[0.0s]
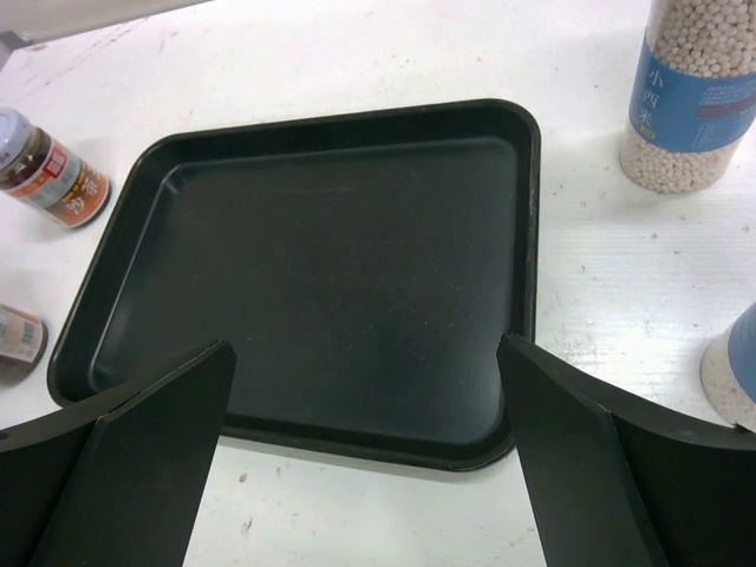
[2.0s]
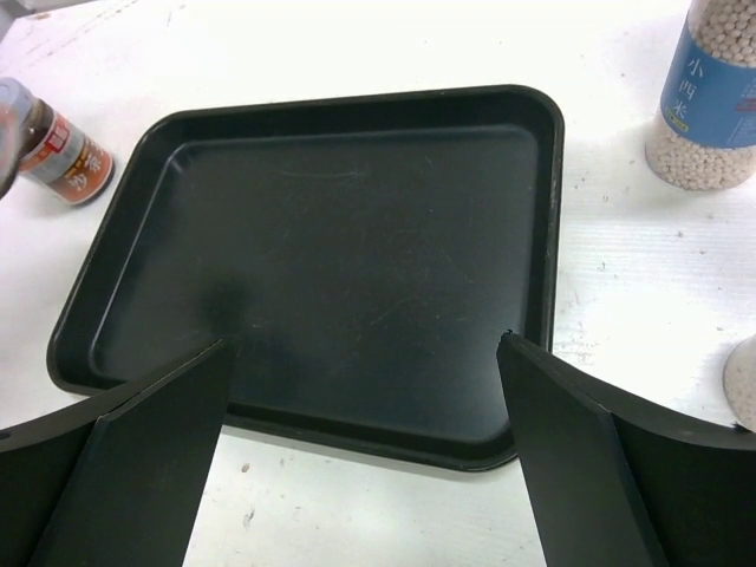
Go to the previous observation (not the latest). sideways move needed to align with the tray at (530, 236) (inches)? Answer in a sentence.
Relative to the jaws, the side-to-side position of the tray at (530, 236) is 3.7 in right.
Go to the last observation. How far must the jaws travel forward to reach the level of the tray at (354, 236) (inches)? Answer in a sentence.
Along the gripper's pointing direction, the tray at (354, 236) lies ahead of the fingertips by 5.9 in.
